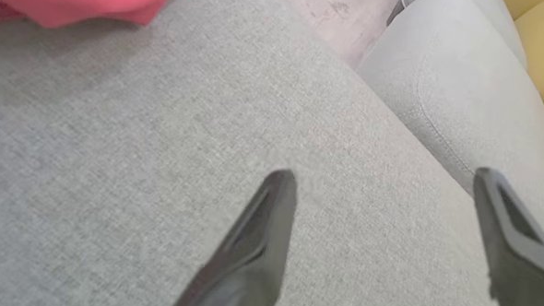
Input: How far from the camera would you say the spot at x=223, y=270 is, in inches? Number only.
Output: 3.2
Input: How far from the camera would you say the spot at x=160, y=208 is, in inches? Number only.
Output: 7.7
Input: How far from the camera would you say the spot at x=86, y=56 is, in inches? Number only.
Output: 8.5
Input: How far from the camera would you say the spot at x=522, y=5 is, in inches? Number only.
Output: 93.4
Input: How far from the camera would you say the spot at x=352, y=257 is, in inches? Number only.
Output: 9.6
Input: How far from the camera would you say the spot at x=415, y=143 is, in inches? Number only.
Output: 16.0
